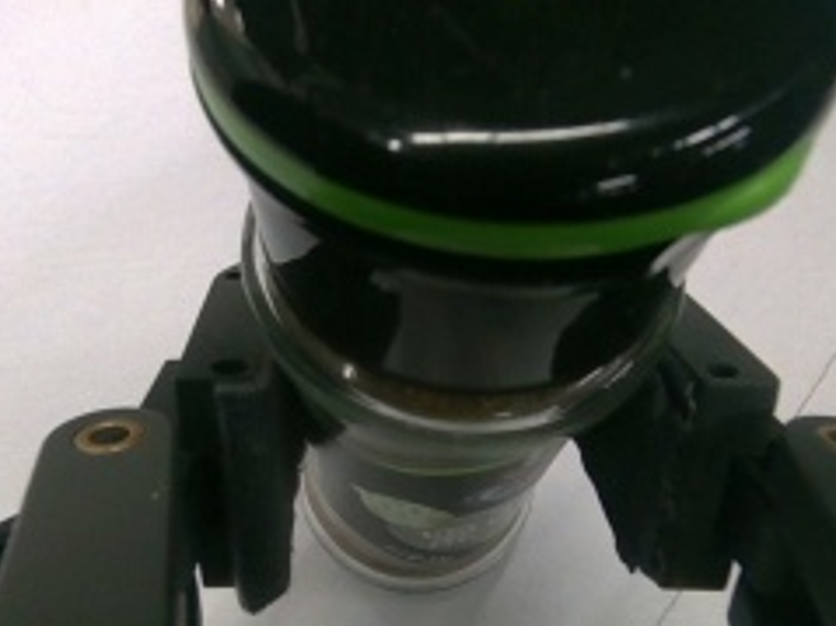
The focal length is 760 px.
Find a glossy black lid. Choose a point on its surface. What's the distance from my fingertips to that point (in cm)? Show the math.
Where the fingertips would meet: pixel (422, 359), depth ≈ 10.8 cm
Glossy black lid: pixel (585, 103), depth ≈ 3.6 cm
Ahead = object depth - fingertip depth = 3.6 - 10.8 = -7.2 cm
Right of the fingertips ≈ 0.5 cm
Down from the fingertips ≈ -0.9 cm
Distance = √(ahead² + right² + down²) = √((-7.2)² + 0.5² + (-0.9)²) = 7.3 cm
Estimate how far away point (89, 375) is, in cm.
15.0
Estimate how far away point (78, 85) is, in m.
0.181
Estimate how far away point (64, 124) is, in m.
0.176
